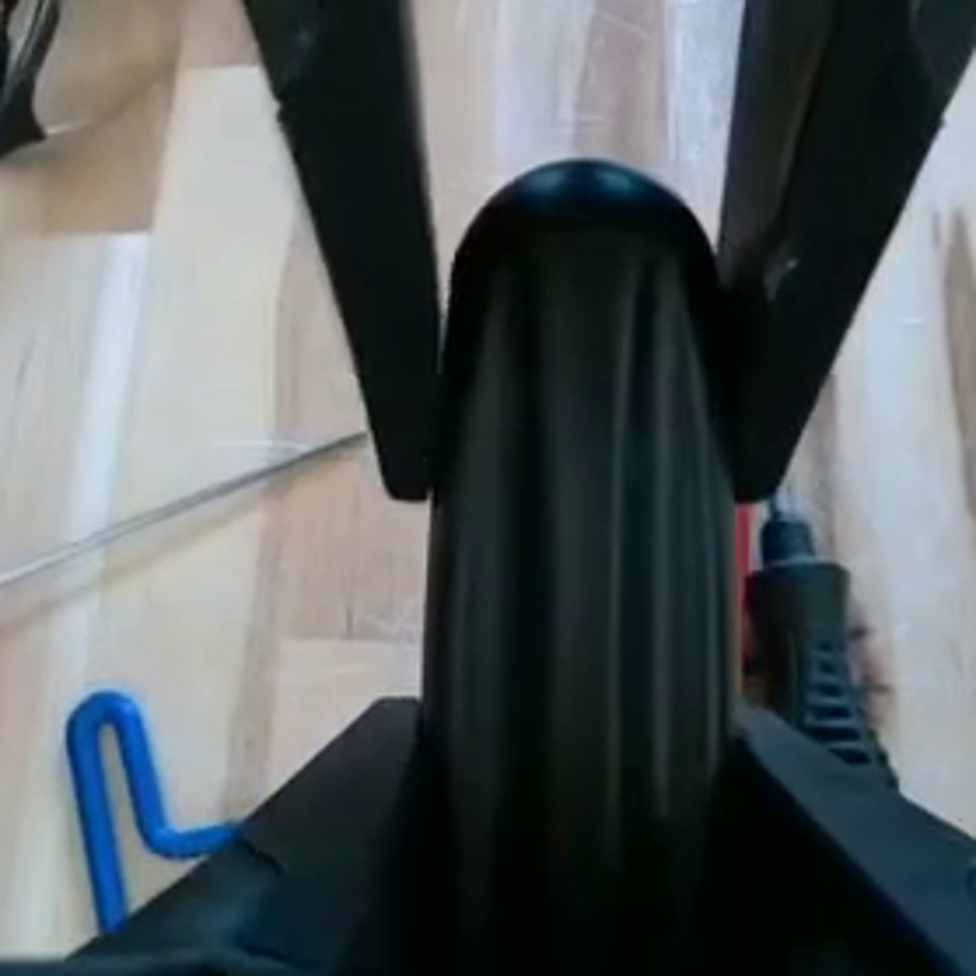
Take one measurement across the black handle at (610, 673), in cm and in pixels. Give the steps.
Real size ≈ 2.6 cm
Opposite edges: (425, 673), (736, 673)
Size in the image = 736 - 425 = 311 px
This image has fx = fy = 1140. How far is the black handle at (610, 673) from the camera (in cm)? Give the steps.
Depth = focal length * real size / size in the image = 1140 * 2.6 / 311 = 9.5 cm
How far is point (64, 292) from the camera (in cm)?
28.9
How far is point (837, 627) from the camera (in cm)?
22.1
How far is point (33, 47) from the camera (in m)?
0.307
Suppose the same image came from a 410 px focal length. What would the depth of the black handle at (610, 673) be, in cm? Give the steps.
Depth = focal length * real size / size in the image = 410 * 2.6 / 311 = 3.4 cm
